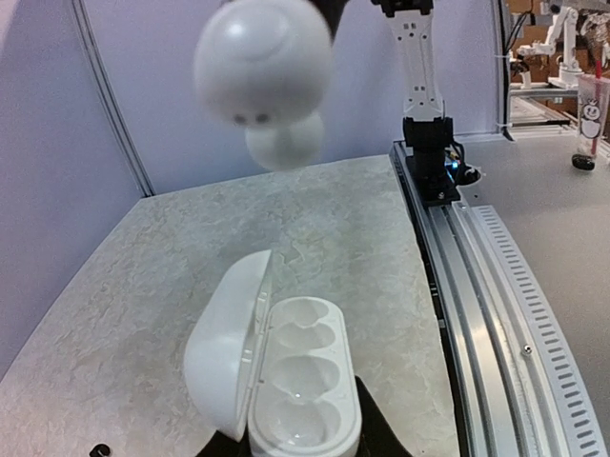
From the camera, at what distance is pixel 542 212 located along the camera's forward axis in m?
0.430

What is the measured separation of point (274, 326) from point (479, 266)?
1.260 ft

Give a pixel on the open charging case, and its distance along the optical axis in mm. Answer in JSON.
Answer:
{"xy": [224, 357], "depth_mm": 58}

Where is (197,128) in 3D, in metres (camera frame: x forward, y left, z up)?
(0.810, 0.279, 0.257)

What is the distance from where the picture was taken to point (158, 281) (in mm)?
519

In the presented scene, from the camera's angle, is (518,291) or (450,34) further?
(450,34)

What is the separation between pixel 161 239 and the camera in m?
0.641

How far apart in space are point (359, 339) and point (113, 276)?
489 millimetres

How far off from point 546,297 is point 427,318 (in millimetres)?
156

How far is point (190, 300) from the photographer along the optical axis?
461 mm

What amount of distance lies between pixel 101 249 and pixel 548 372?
84.9 centimetres

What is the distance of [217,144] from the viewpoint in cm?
83.0

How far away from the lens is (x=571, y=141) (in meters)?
0.598

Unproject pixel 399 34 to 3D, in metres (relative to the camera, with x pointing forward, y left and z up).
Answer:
(0.367, -0.130, 0.252)

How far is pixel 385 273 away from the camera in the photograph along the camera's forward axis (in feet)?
1.376

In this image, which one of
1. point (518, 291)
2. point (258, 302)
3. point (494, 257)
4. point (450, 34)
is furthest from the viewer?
point (450, 34)

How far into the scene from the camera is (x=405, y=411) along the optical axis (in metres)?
0.258
